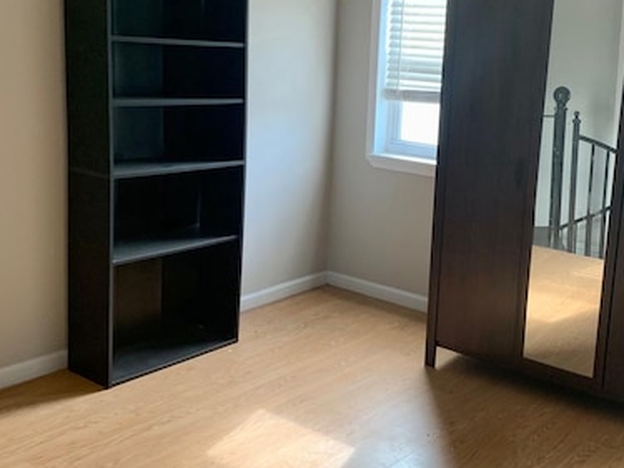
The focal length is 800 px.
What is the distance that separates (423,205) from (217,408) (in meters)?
1.73

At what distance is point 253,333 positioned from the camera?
13.5ft

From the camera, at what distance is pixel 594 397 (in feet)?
11.2

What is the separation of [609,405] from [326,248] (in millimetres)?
2024

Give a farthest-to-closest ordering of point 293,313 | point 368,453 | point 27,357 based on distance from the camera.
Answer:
1. point 293,313
2. point 27,357
3. point 368,453

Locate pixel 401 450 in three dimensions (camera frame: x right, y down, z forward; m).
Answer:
(0.33, 0.80, 2.99)

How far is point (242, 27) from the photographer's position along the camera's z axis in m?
3.67

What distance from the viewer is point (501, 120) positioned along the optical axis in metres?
3.32

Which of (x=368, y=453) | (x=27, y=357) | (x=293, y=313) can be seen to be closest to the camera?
(x=368, y=453)

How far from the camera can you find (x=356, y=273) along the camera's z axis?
15.8ft

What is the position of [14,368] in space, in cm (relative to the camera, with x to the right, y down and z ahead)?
(-124, 56, 346)

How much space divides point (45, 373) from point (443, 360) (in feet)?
5.89

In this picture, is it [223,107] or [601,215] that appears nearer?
[601,215]

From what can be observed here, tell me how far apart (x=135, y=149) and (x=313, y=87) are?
125 cm

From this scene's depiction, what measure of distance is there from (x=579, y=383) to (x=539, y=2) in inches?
62.3

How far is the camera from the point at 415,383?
3.57 meters

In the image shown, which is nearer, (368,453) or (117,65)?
(368,453)

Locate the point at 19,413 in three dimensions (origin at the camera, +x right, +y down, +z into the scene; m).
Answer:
(-1.13, 0.69, 3.22)

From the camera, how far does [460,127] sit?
3.46 metres

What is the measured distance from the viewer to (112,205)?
329cm

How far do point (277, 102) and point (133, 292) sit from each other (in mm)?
1268

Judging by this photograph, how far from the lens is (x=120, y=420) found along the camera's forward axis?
3.18 metres
